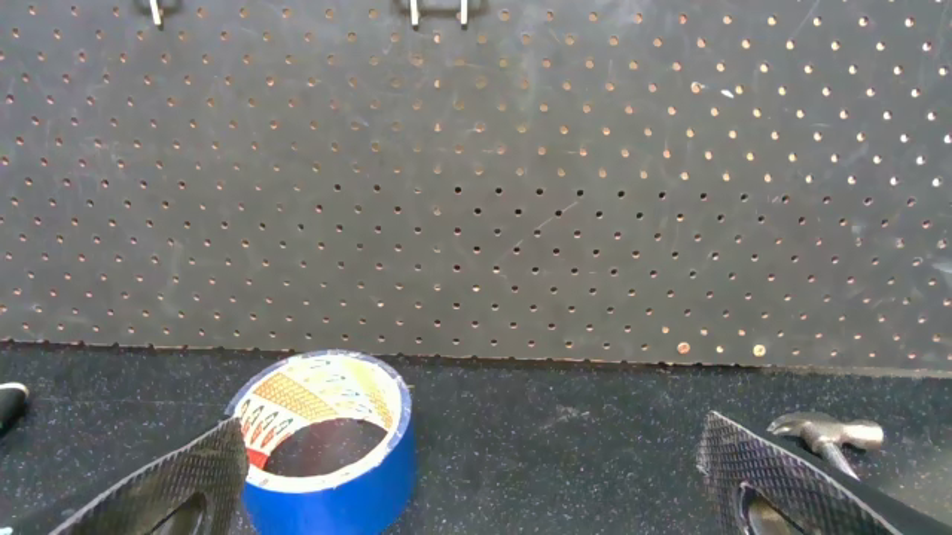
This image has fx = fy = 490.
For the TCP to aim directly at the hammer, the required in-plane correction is 0.185 metres to the right and 0.125 metres down.
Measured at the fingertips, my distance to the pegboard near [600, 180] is 0.230 metres.
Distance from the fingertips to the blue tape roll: 0.137 metres.
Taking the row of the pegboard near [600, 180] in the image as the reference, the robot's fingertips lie below it.
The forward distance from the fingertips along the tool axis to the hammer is 0.121 metres.
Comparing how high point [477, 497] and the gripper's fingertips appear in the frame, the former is lower.
